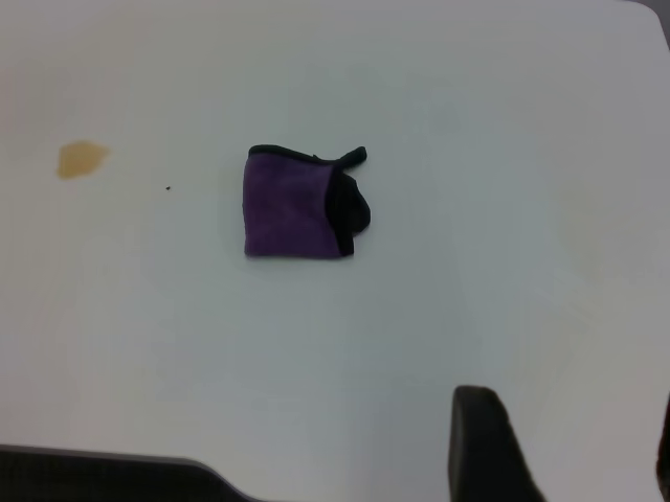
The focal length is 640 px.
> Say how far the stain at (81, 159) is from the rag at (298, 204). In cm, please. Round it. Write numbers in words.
Twenty-two centimetres
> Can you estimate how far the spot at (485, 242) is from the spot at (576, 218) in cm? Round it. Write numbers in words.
Nine centimetres
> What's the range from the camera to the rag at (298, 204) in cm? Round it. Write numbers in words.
Fifty-seven centimetres
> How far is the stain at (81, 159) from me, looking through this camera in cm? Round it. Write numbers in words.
Sixty-one centimetres
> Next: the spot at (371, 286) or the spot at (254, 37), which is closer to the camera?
The spot at (371, 286)
